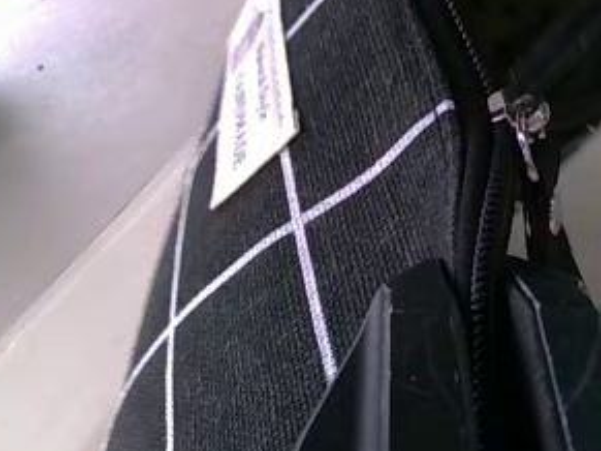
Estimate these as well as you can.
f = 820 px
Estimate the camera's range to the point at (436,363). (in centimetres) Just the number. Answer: 7.1
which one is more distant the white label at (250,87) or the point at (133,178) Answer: point at (133,178)
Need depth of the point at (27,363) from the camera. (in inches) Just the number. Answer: 9.3
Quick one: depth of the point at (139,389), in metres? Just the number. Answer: 0.158
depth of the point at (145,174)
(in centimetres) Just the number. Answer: 30.9
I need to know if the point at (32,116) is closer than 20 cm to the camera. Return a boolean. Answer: false
